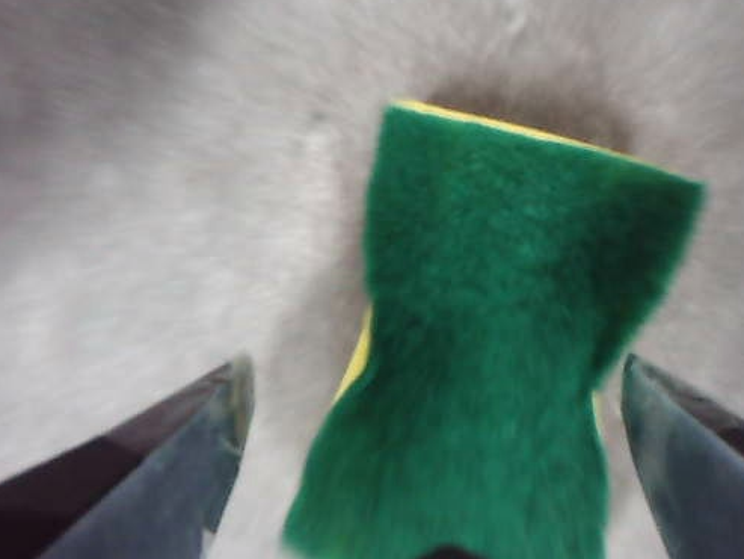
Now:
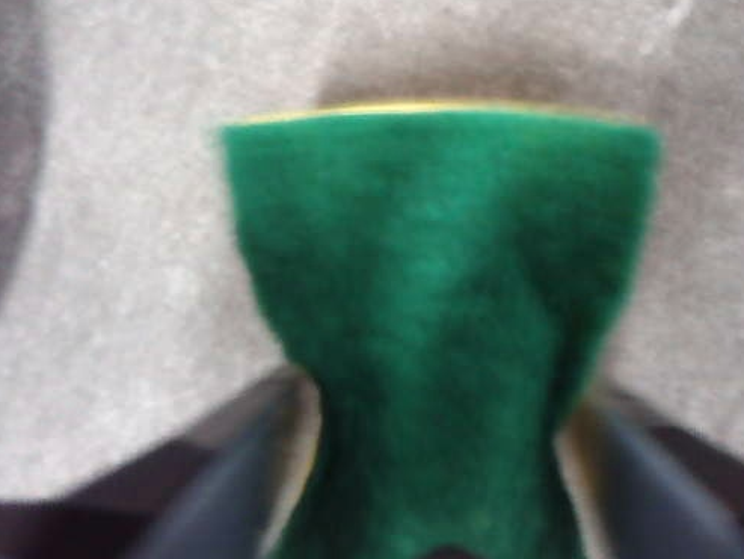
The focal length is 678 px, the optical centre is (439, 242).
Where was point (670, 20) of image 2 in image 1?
[510, 31]
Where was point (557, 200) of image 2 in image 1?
moved
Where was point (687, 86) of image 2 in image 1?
[516, 81]
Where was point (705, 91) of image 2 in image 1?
[529, 86]
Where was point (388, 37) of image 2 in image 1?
[304, 11]
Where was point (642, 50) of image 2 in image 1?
[487, 50]
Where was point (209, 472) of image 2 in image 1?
on the gripper
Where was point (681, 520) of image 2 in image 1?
on the gripper
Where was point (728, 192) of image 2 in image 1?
hidden
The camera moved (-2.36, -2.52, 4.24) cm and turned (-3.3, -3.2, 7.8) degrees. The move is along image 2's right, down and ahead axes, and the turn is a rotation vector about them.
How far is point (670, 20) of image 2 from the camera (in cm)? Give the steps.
Match in image 1: (510, 31)
Lens distortion: small
With the camera's turn undone = (510, 31) rotated by (3.3, 3.2, -7.8) degrees = (517, -25)
Shift in x = 517 - 670 = -153 px
Pixels from centre = 517 - 439 = 78 px
Depth = (focal length * move right - pixels from centre * move ahead) / shift = (678 * (-2.36) - 78 * 4.24) / (-153) = (-1600.08 - 330.72) / (-153) = -1930.8 / (-153) = 12.6 cm
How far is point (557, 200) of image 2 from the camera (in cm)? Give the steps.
Match in image 1: it moved, so can't triangulate
Depth ~ 10.2 cm
